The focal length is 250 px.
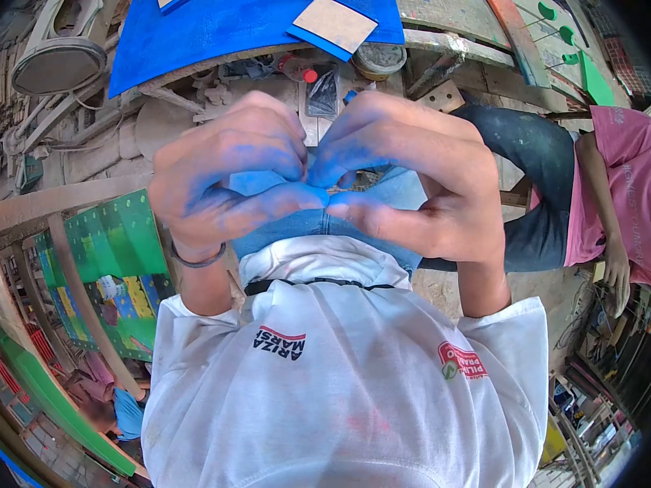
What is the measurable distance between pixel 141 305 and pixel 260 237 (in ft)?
0.974

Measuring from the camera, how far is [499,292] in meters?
0.212

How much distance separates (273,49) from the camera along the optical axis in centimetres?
34.3

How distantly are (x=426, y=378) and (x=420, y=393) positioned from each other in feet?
0.061

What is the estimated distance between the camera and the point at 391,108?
0.297 feet

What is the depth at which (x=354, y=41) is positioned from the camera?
300 mm

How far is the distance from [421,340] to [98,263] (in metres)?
0.614

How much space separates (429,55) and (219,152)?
30.85 inches

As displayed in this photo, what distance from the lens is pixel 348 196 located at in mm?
108

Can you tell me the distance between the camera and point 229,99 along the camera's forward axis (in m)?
0.596

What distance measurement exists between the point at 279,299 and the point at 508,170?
1.201 meters

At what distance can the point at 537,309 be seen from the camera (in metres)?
0.211

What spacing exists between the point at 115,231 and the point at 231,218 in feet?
1.417

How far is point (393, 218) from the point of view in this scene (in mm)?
107

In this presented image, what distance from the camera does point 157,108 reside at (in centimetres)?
73.7

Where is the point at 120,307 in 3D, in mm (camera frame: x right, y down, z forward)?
(-456, 141, 407)

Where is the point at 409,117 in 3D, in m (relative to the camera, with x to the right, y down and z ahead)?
(0.036, -0.053, 0.091)

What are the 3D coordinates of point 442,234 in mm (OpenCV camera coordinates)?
(55, -5, 108)
